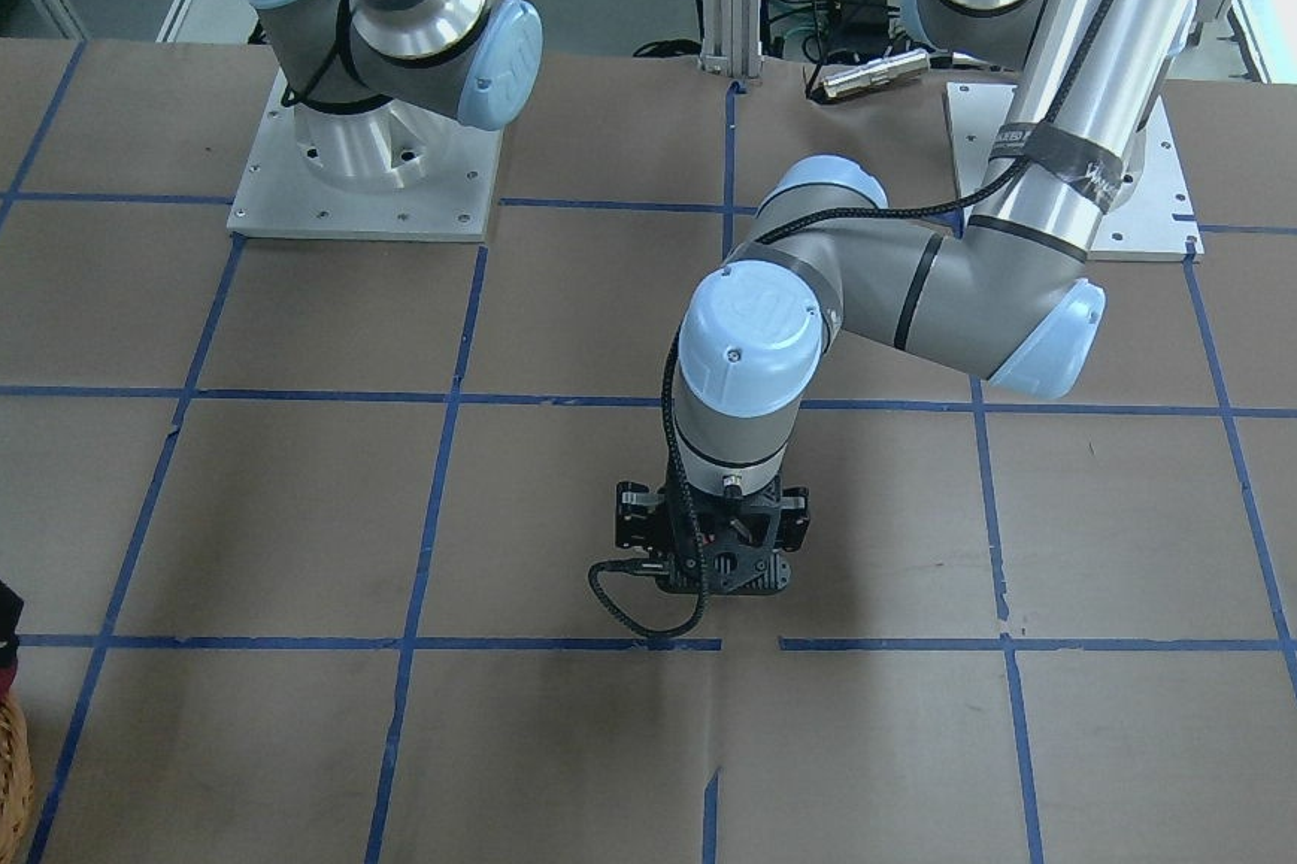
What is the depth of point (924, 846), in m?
0.778
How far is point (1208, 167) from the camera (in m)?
1.157
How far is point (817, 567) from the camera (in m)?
0.891
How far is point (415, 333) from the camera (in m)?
0.993
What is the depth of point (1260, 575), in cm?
90.5
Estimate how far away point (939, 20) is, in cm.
96.7
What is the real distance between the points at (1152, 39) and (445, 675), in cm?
67.4
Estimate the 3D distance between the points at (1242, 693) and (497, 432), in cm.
68.2
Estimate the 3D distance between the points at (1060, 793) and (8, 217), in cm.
114.1
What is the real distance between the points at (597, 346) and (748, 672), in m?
0.358
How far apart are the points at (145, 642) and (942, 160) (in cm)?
89.1
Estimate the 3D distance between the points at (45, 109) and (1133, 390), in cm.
117.8
